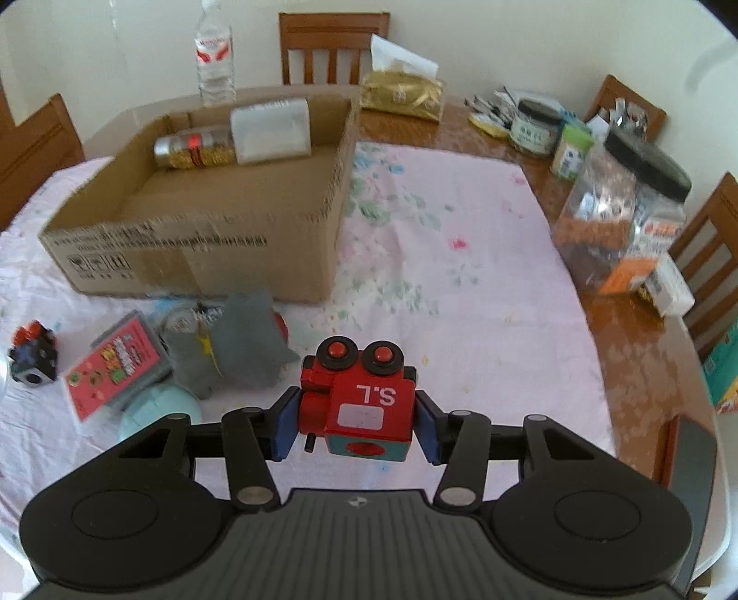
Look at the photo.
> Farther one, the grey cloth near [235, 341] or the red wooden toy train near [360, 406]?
The grey cloth.
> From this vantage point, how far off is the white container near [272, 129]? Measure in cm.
Approx. 31.6 centimeters.
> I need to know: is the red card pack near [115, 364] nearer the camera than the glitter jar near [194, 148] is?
Yes.
